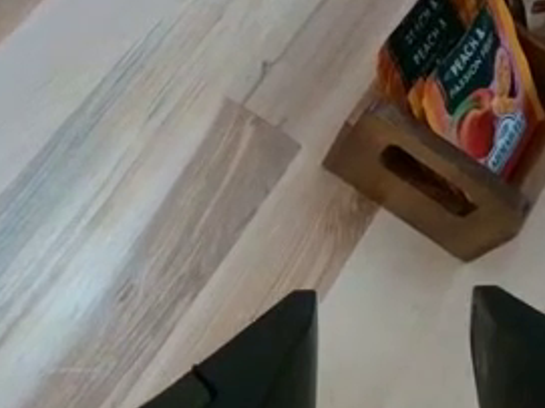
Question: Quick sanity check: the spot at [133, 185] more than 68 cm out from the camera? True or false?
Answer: False

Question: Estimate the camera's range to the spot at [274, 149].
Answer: About 28.9 cm

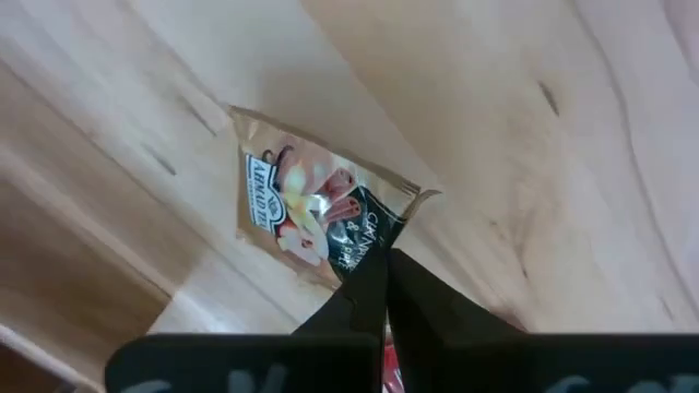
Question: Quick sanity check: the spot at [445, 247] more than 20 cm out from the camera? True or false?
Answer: False

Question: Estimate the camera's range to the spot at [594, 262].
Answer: About 14.0 cm

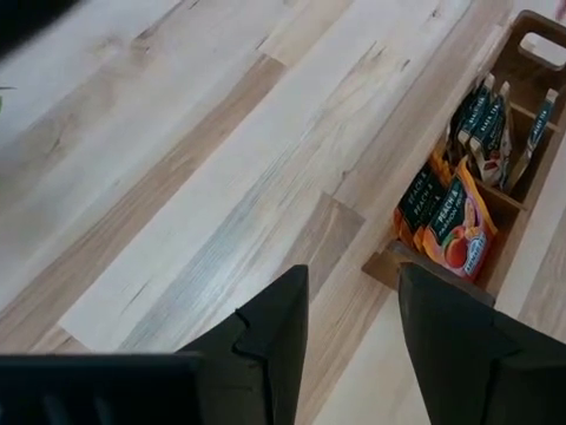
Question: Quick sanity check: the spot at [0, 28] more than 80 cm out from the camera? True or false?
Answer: False

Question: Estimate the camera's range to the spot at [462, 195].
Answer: About 22.8 cm

